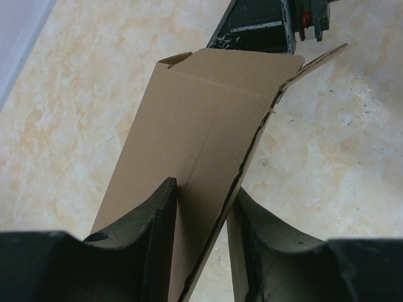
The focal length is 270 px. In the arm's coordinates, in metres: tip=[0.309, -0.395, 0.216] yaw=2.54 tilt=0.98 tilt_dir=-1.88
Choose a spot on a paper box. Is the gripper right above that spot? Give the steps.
Paper box: at (207, 106)
Going straight down, the gripper lands at: (201, 186)
Offset right in the image ≈ 0.006 m
Offset up in the image ≈ 0.043 m
Image right, in the arm's axes = (cos(yaw), sin(yaw)) = (cos(2.54), sin(2.54)) = (-0.824, 0.566)
Image up, in the arm's axes = (-sin(yaw), cos(yaw)) = (-0.566, -0.824)
Move = offset right × image right + offset up × image up = 0.006 × (-0.824, 0.566) + 0.043 × (-0.566, -0.824) = (-0.029, -0.032) m
New position = tip + move = (0.309, -0.395) + (-0.029, -0.032) = (0.280, -0.427) m
Distance to move = √((-0.029)² + (-0.032)²) = 0.043 m
Lined up (within 0.02 m)? 0.043 ≥ 0.02, so no
